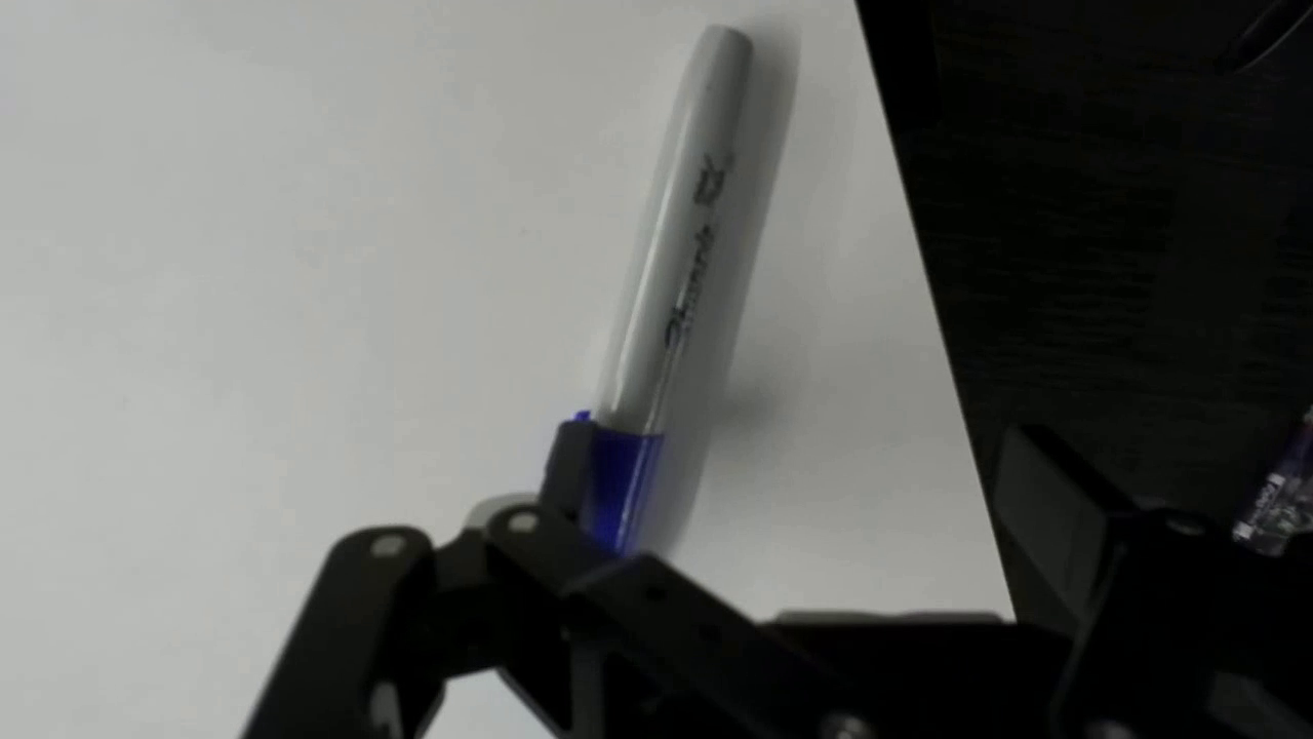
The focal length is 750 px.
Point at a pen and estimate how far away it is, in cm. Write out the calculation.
Position in the image: (677, 232)
Edge pixels: (628, 277), (701, 297)
Size in the image = sqrt((701 - 628)**2 + (297 - 277)**2) = 76 px
Real size ~ 1.6 cm
Distance from the camera = focal length * real size / size in the image = 750 * 1.6 / 76 = 15.8 cm
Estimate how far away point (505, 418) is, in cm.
17.6
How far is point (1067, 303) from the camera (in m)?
0.96
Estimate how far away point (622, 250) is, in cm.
17.2
